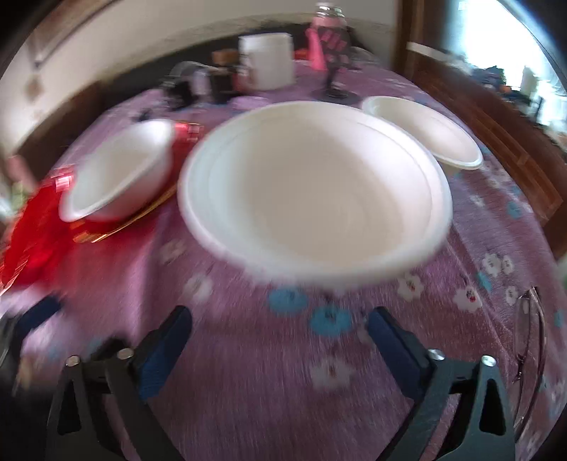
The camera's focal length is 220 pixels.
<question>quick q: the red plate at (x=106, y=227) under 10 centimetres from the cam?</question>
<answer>no</answer>
